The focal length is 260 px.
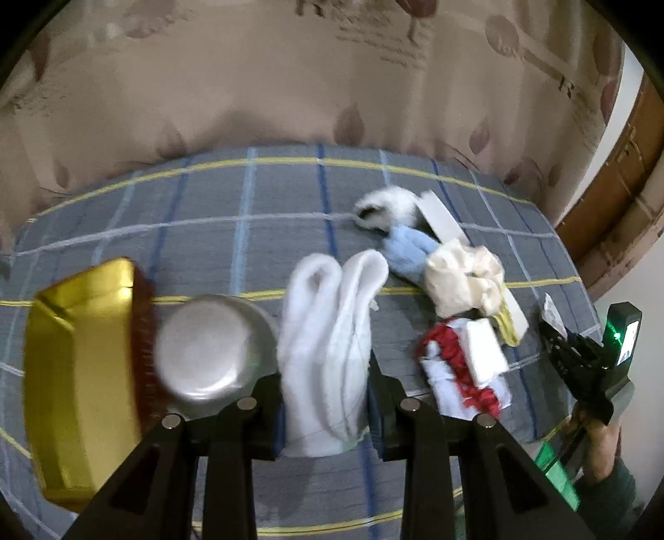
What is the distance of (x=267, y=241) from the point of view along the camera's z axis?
0.906 feet

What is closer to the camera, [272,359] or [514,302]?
[272,359]

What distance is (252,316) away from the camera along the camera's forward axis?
0.207 metres

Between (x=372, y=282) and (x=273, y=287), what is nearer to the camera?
(x=372, y=282)

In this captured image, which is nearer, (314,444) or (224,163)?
(314,444)

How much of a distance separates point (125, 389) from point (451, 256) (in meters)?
0.292

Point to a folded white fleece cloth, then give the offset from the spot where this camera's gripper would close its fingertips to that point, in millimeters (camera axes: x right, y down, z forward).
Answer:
[328, 353], offset (1, -10, -37)

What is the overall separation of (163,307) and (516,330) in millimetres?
380

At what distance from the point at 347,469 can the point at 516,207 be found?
56.0 cm

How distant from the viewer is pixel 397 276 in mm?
275

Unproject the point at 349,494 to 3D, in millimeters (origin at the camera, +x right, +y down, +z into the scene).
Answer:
(17, 168, 155)

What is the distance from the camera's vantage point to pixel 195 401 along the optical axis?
0.152 meters

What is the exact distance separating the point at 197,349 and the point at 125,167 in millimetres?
383

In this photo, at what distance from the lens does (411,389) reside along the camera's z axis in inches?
8.28

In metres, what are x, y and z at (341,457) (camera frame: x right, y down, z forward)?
(0.011, 0.138, 0.173)

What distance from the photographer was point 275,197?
0.314 metres

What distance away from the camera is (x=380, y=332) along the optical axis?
9.37 inches

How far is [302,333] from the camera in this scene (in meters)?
0.103
